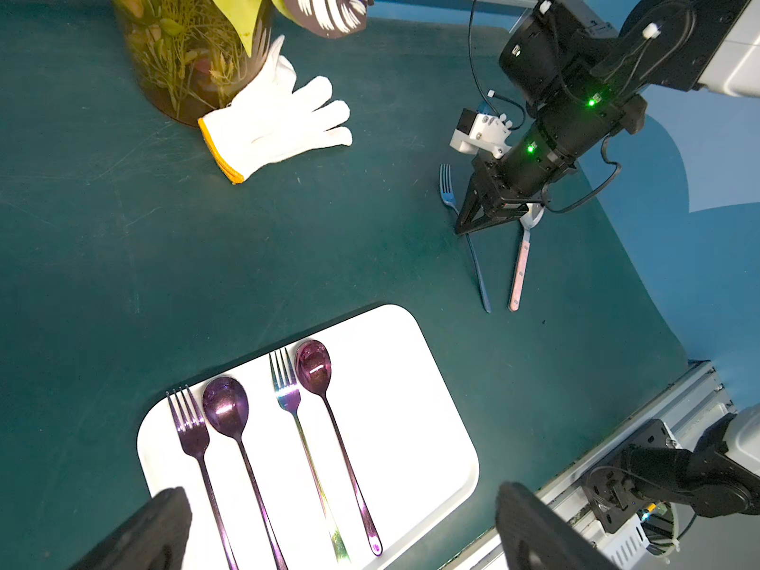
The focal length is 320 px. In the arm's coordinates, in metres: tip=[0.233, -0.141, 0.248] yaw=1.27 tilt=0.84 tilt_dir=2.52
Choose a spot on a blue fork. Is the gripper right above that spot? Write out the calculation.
Blue fork: pixel (449, 198)
Where the gripper would land: (261, 440)
Error right in the image ≈ 0.241 m
Error up in the image ≈ 0.299 m
Image right, in the arm's axes = (cos(yaw), sin(yaw)) = (cos(1.27), sin(1.27)) = (0.296, 0.955)
Image up, in the arm's axes = (-sin(yaw), cos(yaw)) = (-0.955, 0.296)
Move = error right · image right + error up · image up = 0.241 · (0.296, 0.955) + 0.299 · (-0.955, 0.296) = (-0.214, 0.319) m
Target = tip + move = (0.233, -0.141) + (-0.214, 0.319) = (0.019, 0.178) m
Length of the move = √((-0.214)² + 0.319²) = 0.384 m
Lined up (within 0.02 m)? 0.384 ≥ 0.02, so no
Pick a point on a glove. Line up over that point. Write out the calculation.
Glove: pixel (274, 123)
Where the gripper would land: (261, 440)
Error right in the image ≈ -0.012 m, ignoring height (the point only appears right of the landing spot because of the viewpoint)
Error up in the image ≈ 0.326 m
Image right, in the arm's axes = (cos(yaw), sin(yaw)) = (cos(1.27), sin(1.27)) = (0.296, 0.955)
Image up, in the arm's axes = (-sin(yaw), cos(yaw)) = (-0.955, 0.296)
Move = error right · image right + error up · image up = -0.012 · (0.296, 0.955) + 0.326 · (-0.955, 0.296) = (-0.315, 0.085) m
Target = tip + move = (0.233, -0.141) + (-0.315, 0.085) = (-0.082, -0.056) m
Length of the move = √((-0.315)² + 0.085²) = 0.326 m
Lined up before moving (within 0.02 m)? 0.326 ≥ 0.02, so no
